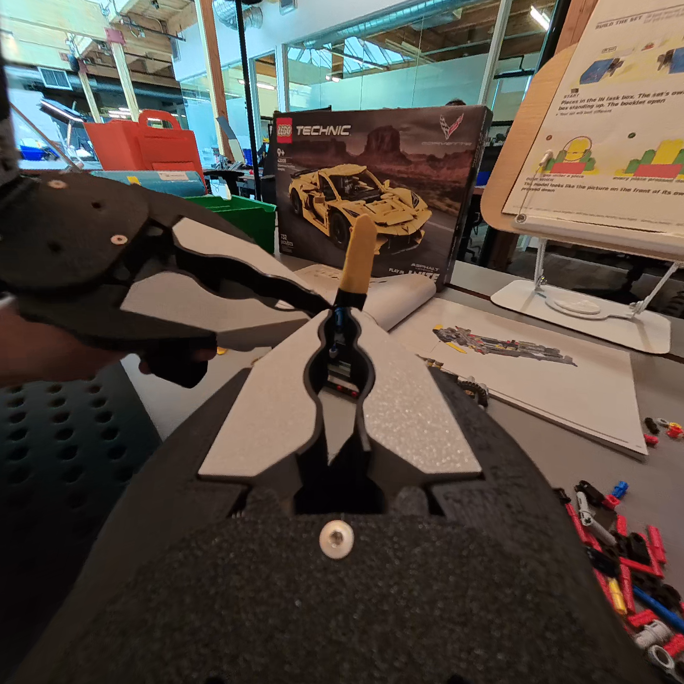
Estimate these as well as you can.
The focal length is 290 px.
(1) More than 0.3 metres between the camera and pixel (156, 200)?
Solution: no
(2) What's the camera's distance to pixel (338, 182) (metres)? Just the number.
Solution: 0.527
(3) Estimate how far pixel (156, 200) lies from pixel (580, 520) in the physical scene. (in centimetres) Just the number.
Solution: 32.3
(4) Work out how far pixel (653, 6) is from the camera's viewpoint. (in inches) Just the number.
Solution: 12.9
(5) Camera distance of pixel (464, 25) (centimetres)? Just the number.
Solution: 372.7
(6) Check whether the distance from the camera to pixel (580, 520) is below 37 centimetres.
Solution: yes
